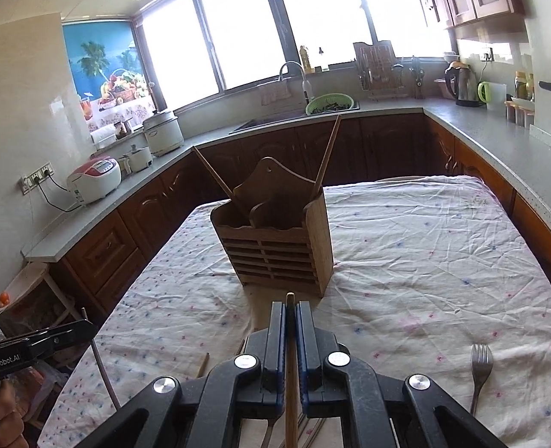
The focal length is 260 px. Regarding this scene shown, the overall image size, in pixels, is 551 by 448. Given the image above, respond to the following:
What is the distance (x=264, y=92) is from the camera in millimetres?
1878

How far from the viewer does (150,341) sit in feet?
1.20

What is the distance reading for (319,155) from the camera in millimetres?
1476

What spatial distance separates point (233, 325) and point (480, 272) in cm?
38.0

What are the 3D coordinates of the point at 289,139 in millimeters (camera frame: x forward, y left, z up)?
(1476, -78, 488)

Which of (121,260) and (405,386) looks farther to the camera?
(121,260)

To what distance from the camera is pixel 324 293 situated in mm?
371

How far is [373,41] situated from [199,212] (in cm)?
186.8

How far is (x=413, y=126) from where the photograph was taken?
1.21m

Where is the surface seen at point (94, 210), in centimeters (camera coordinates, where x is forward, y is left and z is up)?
(108.2, 89.7, 8.1)

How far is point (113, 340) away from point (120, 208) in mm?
929

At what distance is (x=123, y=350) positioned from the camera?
1.170 feet

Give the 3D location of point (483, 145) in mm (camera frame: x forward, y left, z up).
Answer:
(561, -593, 239)

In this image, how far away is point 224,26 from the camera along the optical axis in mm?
1804

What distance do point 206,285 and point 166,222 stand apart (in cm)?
112.1

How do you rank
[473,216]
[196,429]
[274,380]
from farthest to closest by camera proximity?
[473,216] > [274,380] > [196,429]

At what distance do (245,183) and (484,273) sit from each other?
38.9 cm

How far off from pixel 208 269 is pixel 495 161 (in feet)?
2.39

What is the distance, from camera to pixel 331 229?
0.50m

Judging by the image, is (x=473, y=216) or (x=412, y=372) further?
(x=473, y=216)

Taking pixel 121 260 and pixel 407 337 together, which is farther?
pixel 121 260

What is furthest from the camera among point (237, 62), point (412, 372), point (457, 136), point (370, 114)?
point (237, 62)

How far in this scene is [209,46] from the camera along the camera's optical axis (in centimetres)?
191.1
